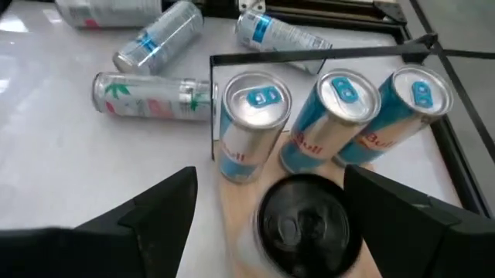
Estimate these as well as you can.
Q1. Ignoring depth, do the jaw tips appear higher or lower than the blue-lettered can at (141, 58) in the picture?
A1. lower

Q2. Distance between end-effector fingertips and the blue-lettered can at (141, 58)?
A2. 0.318 m

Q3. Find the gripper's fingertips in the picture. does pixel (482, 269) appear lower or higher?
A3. lower

